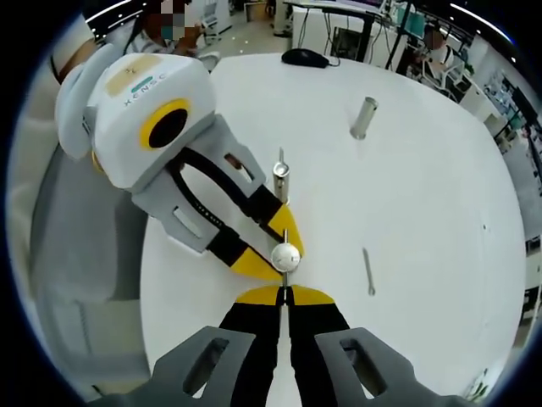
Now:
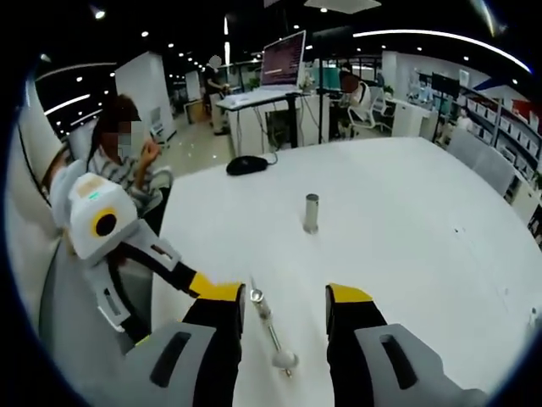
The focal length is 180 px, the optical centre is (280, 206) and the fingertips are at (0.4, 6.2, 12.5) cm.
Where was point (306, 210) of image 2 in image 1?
[360, 112]
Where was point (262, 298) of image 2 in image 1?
[287, 175]
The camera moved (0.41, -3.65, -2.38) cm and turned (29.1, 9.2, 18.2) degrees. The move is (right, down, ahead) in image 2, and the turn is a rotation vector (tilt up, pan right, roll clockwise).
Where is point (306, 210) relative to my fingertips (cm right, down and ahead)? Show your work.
Match in image 1: (360, 112)
Lens distortion: too large to triangulate
Depth by eye ~ 26.8 cm
Right of the camera = (x - centre x) * depth / focal length = (306 - 280) * 26.8 / 180 = 3.9 cm
Down from the camera = (y - centre y) * depth / focal length = (210 - 206) * 26.8 / 180 = 0.6 cm
From the fingertips = (right, down, depth) - fingertips = (3.9, 0.6, 26.8) - (0.4, 6.2, 12.5) = (3.5, -5.6, 14.3) cm
Between the fingers? no
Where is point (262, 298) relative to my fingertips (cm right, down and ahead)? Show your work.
Match in image 1: (287, 175)
Lens distortion: too large to triangulate
Depth by eye ~ 15.4 cm
Right of the camera ~ -1.6 cm
Down from the camera ~ 8.7 cm
From the fingertips = (right, down, depth) - fingertips = (-1.6, 8.7, 15.4) - (0.4, 6.2, 12.5) = (-2.0, 2.5, 2.9) cm
Between the fingers? no
